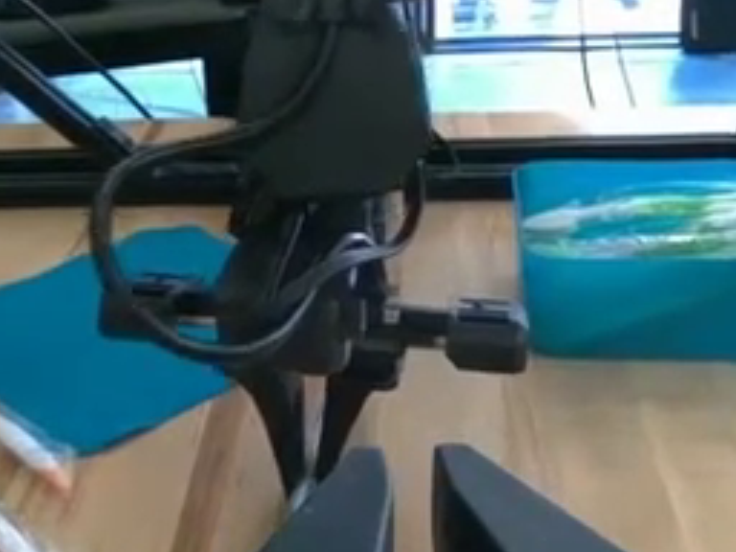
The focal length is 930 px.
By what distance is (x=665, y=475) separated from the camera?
1.430ft

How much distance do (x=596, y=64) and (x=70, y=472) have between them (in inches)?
129.30

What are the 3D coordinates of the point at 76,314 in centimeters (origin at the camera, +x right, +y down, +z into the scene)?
(-18.0, 2.4, 56.7)

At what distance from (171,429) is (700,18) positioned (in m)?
3.243

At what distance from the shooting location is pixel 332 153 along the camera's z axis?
12.30 inches

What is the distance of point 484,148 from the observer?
0.741m

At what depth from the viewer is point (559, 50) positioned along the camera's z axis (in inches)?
142.16

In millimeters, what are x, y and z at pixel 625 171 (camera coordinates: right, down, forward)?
(157, -64, 580)

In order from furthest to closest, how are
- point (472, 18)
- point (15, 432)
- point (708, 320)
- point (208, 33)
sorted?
point (472, 18)
point (208, 33)
point (708, 320)
point (15, 432)

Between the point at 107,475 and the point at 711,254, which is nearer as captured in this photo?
the point at 107,475

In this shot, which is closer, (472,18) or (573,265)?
(573,265)

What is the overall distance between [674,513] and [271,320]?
210 millimetres

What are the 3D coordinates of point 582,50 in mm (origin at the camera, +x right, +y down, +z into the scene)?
(786, -830, 3509)

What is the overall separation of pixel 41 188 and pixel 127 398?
0.908ft

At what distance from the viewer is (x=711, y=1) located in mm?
3268

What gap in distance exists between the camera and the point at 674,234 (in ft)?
1.667

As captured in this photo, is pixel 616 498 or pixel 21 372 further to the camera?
pixel 21 372

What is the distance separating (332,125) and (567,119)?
0.537 metres

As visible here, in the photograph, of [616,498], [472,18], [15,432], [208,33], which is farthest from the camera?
[472,18]

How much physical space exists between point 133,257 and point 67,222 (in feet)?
0.270

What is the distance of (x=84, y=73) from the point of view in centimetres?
89.1

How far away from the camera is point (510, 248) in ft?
2.067

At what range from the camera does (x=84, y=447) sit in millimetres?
458
